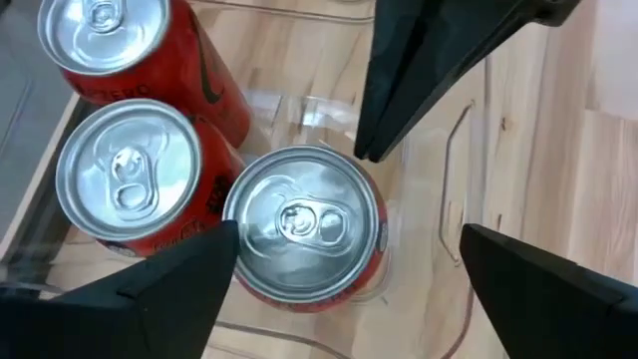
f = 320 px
Q: To swap the places of the dark-topped can @ x=304, y=205 and the red can @ x=132, y=50, which way in the image must the red can @ x=132, y=50 move, right or left?
A: right
Q: To find the red can @ x=132, y=50 in a copy of this photo flipped top-to-bottom, should you look on the right or left?
A: left
